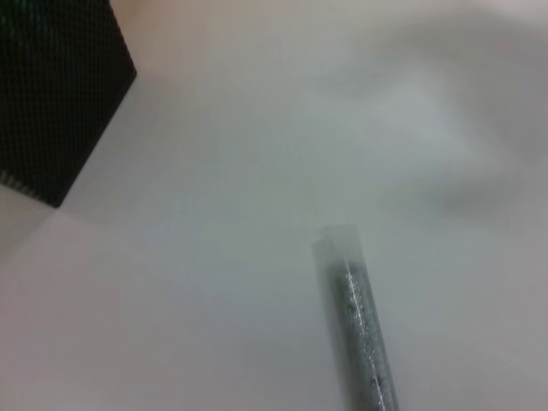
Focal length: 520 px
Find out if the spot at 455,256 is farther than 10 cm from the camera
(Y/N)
Y
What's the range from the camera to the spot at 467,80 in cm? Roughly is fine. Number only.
24
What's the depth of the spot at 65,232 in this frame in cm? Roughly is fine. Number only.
21
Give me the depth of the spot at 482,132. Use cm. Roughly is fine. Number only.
23
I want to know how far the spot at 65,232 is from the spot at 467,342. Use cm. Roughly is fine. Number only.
17
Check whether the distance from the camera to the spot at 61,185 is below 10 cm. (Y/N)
N
